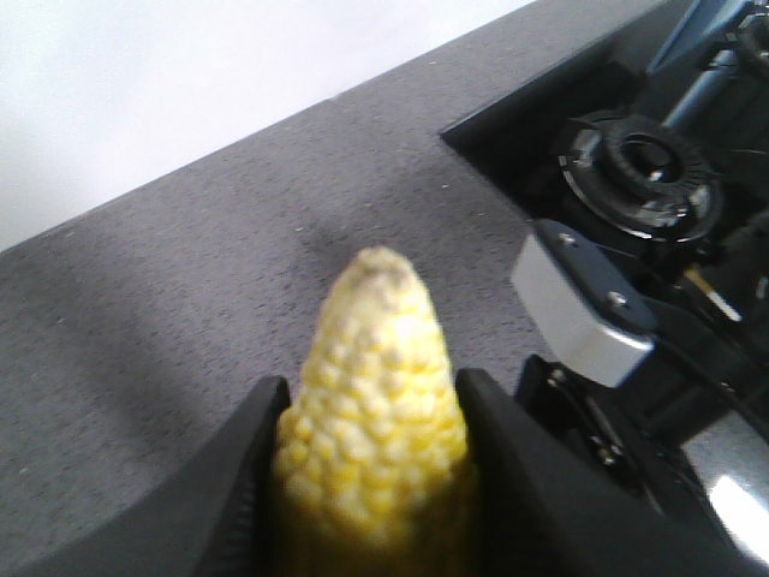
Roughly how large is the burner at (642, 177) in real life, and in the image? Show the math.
Actual size ≈ 17.7 cm
Edges: (566, 129), (714, 223)
Size in pixels = sqrt((714 - 566)^2 + (223 - 129)^2) = 175 px
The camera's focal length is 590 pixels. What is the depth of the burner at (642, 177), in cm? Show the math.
Distance = focal length * actual size / size in pixels = 590 * 17.7 / 175 = 59.7 cm
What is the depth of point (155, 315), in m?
0.450
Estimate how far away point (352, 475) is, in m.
0.091
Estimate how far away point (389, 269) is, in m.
0.102
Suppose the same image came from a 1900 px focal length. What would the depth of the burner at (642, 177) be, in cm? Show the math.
Distance = focal length * actual size / size in pixels = 1900 * 17.7 / 175 = 192.2 cm
